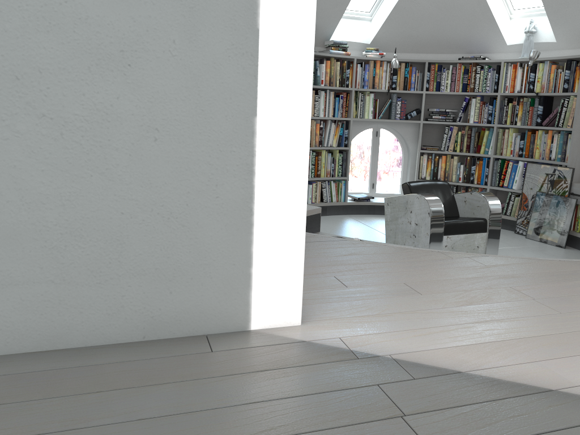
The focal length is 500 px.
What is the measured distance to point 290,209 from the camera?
4.85 feet

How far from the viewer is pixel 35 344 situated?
1322 mm

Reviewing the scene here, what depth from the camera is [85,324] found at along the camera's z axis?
1.35 meters

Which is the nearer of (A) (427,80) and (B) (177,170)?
(B) (177,170)

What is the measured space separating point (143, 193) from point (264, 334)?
1.77 feet

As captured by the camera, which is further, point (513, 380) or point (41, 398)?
point (513, 380)

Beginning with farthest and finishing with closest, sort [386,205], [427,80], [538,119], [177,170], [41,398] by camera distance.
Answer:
[427,80]
[538,119]
[386,205]
[177,170]
[41,398]

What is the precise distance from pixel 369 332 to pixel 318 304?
253 mm

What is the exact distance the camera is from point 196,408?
111cm

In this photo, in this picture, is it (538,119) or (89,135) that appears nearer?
(89,135)

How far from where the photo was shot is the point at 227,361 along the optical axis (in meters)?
1.32

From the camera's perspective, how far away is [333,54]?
625 centimetres

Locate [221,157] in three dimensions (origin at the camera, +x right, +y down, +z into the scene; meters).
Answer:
(-0.19, -0.12, 1.38)

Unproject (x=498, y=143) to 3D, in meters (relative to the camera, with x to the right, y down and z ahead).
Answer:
(2.59, -0.74, 6.24)

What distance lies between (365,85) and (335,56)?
1.85 feet

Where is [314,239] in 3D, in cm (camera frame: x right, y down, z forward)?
(13, 19, 260)

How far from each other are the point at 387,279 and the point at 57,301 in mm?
1224

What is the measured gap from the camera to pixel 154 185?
1.34m

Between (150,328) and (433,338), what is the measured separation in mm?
825

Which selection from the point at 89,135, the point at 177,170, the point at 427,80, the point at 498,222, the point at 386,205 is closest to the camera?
the point at 89,135

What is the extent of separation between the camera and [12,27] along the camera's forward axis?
3.85 ft

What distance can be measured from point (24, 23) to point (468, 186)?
19.8 feet

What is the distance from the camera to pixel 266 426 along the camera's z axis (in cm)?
105
